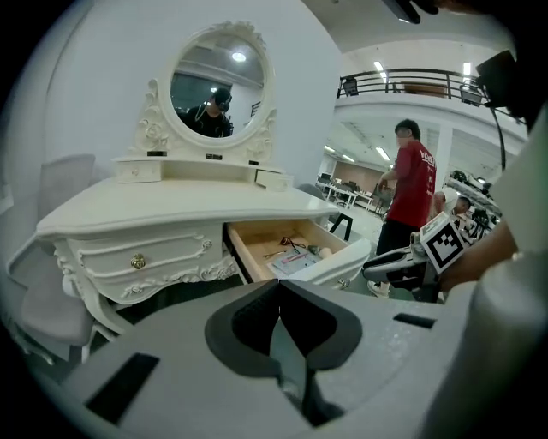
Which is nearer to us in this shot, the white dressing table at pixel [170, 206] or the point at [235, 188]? The white dressing table at pixel [170, 206]
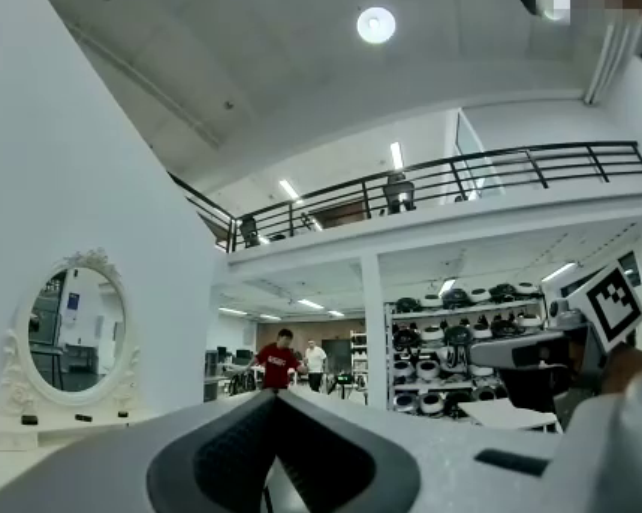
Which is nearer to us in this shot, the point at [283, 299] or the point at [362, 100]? The point at [362, 100]
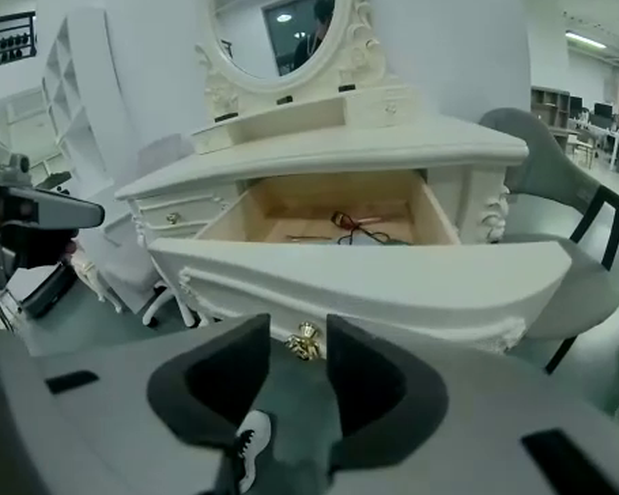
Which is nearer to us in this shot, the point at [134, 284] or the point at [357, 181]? The point at [357, 181]
